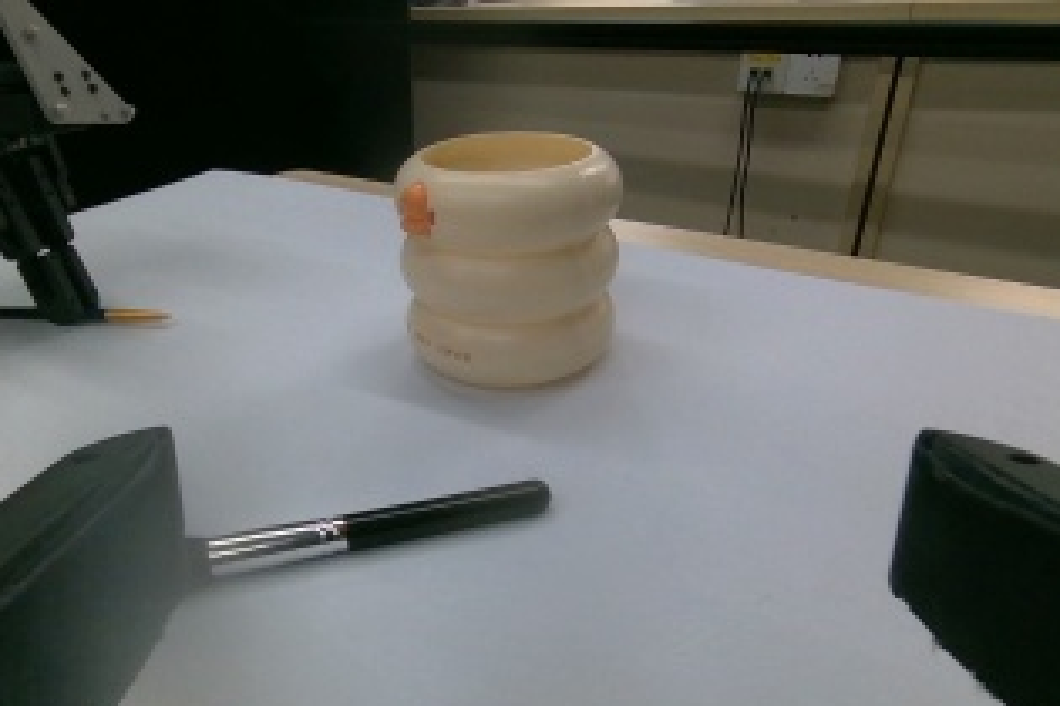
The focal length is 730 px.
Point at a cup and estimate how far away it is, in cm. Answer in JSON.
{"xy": [509, 193], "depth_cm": 29.3}
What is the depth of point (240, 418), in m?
0.33
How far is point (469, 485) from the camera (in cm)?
28.5
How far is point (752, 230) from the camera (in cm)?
150.3
